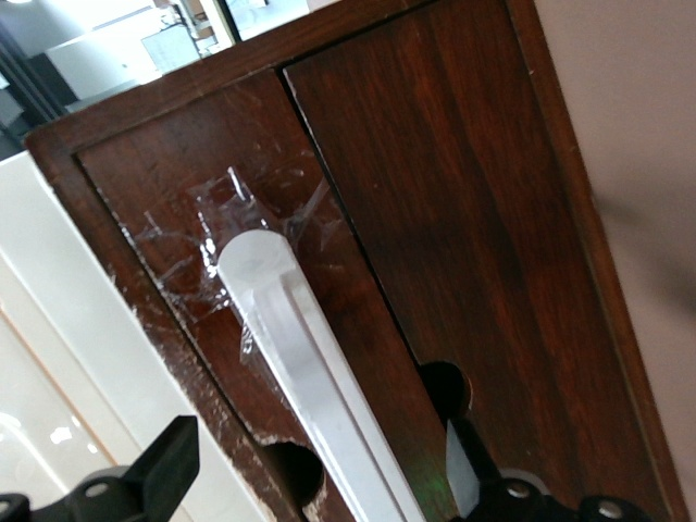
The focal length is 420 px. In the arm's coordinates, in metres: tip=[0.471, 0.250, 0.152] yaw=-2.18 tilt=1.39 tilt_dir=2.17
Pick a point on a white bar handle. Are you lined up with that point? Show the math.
White bar handle: at (310, 348)
Going straight down, the gripper lands at: (666, 206)
Offset right in the image ≈ -0.021 m
Offset up in the image ≈ -0.003 m
Image right, in the arm's axes = (cos(yaw), sin(yaw)) = (cos(-2.18), sin(-2.18)) = (-0.572, -0.820)
Image up, in the arm's axes = (-sin(yaw), cos(yaw)) = (0.820, -0.572)
Move = offset right · image right + offset up · image up = -0.021 · (-0.572, -0.820) + (-0.003) · (0.820, -0.572) = (0.010, 0.019) m
Target = tip + move = (0.471, 0.250) + (0.010, 0.019) = (0.481, 0.269) m
Distance to move = √(0.010² + 0.019²) = 0.021 m
Lined up (within 0.02 m)? 0.021 ≥ 0.02, so no
